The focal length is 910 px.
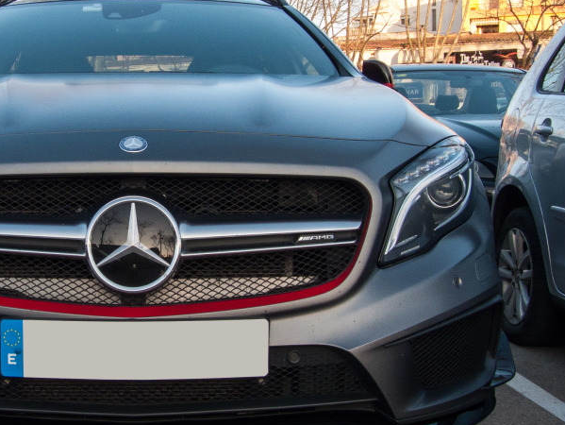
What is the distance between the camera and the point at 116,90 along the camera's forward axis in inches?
101

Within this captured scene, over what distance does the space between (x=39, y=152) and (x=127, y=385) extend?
59cm

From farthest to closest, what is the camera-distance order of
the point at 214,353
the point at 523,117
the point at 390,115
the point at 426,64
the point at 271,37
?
the point at 426,64
the point at 523,117
the point at 271,37
the point at 390,115
the point at 214,353

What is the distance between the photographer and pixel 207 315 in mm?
2073

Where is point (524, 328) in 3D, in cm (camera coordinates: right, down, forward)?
(109, 52, 434)

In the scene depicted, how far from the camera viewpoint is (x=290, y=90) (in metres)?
2.78

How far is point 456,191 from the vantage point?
2405 mm

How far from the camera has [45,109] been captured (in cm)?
237

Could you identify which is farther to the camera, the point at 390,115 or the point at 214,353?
the point at 390,115

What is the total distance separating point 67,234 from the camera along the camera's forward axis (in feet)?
6.73

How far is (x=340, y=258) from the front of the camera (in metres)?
2.19

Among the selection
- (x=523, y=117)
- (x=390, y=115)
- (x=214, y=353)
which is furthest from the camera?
(x=523, y=117)

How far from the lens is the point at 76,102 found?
2.43 metres

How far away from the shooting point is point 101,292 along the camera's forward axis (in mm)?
2071

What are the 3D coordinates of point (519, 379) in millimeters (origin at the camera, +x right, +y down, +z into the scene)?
(941, 668, 3837)

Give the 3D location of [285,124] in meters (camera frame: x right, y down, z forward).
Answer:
(0.01, -0.23, 2.35)

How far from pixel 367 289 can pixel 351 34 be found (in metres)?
47.1

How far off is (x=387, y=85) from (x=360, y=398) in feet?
5.07

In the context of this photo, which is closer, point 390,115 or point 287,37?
point 390,115

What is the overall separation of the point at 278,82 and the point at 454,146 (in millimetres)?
664

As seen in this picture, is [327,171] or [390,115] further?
[390,115]

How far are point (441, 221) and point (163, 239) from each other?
0.72 m

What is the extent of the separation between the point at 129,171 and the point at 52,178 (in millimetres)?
189
